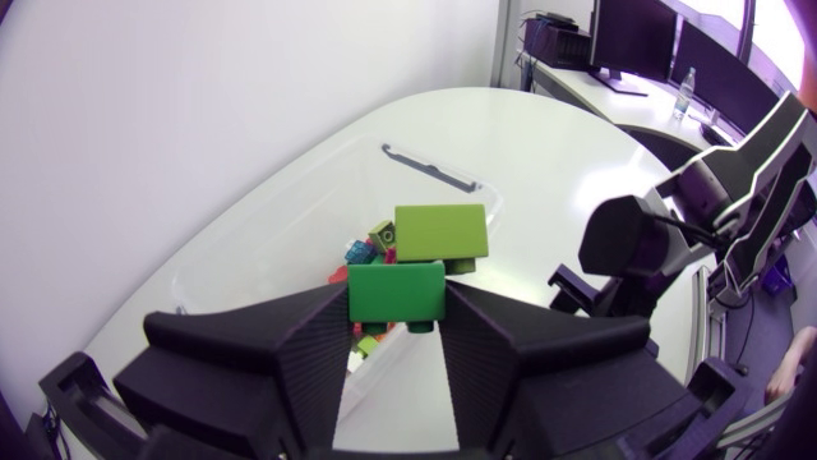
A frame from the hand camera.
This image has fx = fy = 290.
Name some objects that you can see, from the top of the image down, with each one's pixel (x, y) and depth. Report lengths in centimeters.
1. clear plastic storage box: [298, 235], 30.8 cm
2. blue toy brick: [360, 253], 37.8 cm

